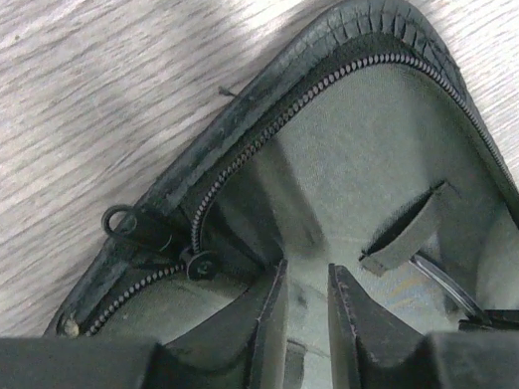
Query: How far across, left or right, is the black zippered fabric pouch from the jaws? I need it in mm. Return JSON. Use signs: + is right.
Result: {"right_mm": 13}
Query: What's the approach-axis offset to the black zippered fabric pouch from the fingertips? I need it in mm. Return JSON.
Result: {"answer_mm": 16}
